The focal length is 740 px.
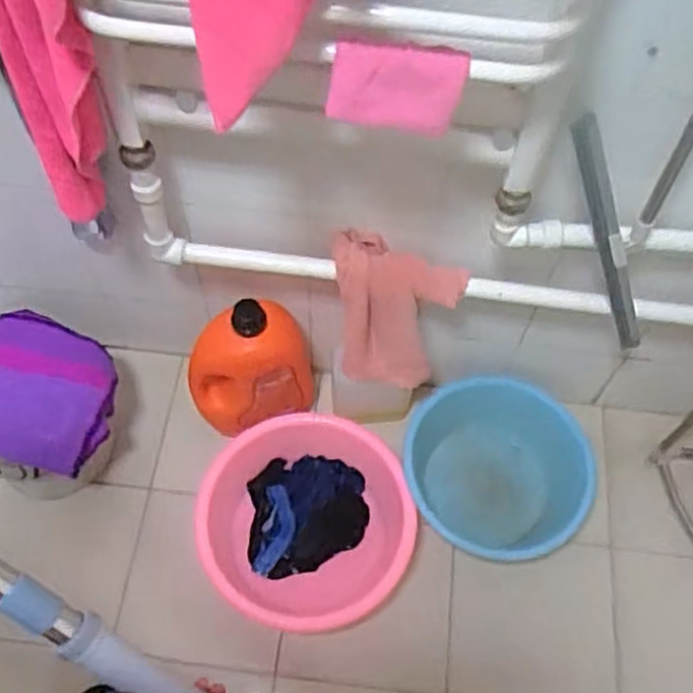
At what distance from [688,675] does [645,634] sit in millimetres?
94

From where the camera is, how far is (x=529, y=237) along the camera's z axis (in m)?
1.027

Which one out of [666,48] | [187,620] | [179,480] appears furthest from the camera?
[179,480]

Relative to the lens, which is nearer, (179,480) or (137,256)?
(137,256)

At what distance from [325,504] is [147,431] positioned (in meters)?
0.422

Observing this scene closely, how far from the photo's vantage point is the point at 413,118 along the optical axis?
757 millimetres

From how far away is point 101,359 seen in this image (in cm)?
139.3

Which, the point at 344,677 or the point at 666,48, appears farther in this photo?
the point at 344,677

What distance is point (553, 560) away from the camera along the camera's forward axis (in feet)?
4.790

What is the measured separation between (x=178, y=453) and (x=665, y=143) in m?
1.053

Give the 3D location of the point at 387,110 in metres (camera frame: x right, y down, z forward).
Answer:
(0.042, -0.239, 0.747)

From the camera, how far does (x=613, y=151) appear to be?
37.02 inches

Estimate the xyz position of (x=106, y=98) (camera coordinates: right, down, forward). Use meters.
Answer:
(-0.300, -0.310, 0.924)

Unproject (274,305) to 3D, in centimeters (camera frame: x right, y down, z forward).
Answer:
(-13.0, -7.4, 133.9)

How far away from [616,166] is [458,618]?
2.887 ft

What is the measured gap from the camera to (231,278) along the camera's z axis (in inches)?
51.32

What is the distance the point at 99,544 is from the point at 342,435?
503 millimetres

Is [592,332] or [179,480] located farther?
[179,480]

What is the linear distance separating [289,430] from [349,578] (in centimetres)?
29.8

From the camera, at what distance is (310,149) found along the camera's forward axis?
0.956 metres

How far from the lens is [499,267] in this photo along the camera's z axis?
1.212 metres

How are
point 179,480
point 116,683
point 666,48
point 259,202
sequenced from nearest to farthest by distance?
1. point 116,683
2. point 666,48
3. point 259,202
4. point 179,480

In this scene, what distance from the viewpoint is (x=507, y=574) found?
145.0 cm
